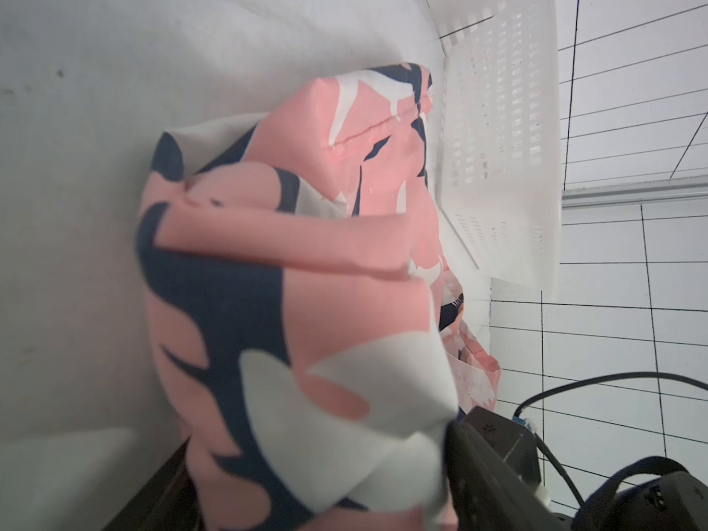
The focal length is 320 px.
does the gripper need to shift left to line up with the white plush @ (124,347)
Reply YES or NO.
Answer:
The camera can't see the white plush from here.
